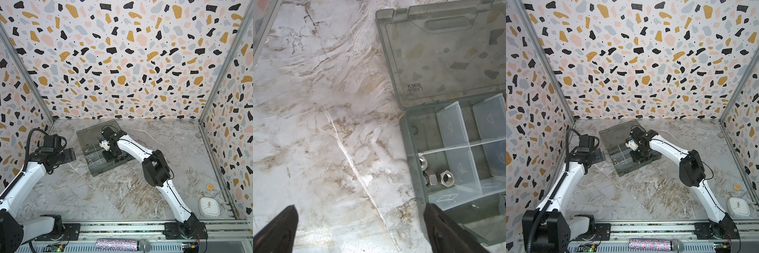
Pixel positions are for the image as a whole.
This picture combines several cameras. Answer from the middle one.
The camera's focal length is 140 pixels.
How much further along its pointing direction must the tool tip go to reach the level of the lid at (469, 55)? roughly 260 mm
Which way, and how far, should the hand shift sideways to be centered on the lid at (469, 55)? right: 223 mm
